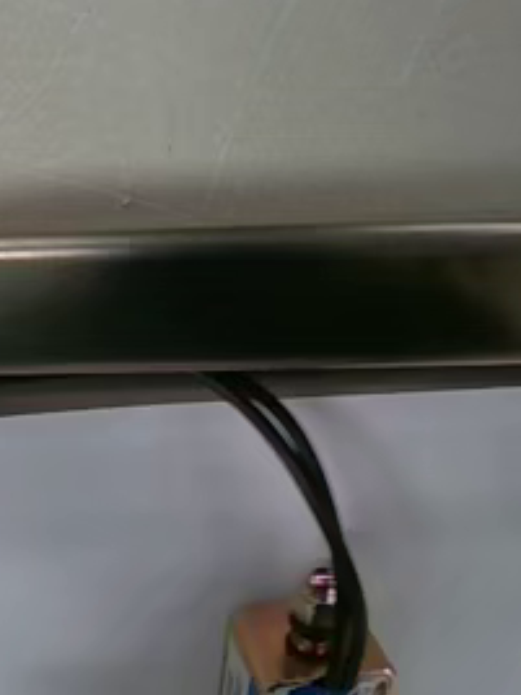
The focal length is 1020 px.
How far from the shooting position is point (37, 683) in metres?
0.125

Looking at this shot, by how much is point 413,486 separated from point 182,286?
0.053 m

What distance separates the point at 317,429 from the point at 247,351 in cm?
3.8

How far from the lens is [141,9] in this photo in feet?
0.324

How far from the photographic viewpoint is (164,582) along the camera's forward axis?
0.397ft

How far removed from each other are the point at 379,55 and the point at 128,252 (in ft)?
0.137

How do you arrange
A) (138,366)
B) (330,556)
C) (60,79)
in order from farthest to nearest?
(330,556) → (60,79) → (138,366)

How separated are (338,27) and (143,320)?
0.136 feet

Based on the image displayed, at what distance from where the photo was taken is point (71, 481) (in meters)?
0.114

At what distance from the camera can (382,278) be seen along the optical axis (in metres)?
0.078

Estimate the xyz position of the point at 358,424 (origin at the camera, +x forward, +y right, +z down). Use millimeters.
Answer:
(115, 11, 9)

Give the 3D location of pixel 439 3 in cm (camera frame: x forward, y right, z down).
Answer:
(10.2, 1.7, -3.3)

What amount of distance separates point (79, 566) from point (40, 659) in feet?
0.049

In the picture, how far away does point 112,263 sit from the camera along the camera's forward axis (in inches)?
2.94

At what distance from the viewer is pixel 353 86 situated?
0.341 ft

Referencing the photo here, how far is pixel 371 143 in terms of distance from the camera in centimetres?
10.6

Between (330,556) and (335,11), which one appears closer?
(335,11)

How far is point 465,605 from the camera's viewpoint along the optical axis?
0.417ft

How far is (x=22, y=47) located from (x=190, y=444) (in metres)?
0.046

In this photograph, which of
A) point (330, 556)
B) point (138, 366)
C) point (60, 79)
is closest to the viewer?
point (138, 366)

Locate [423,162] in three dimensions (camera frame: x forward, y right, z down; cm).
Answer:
(10.7, 1.7, -1.9)

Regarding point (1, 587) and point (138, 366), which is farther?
point (1, 587)

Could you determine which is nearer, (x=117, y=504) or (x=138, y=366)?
(x=138, y=366)
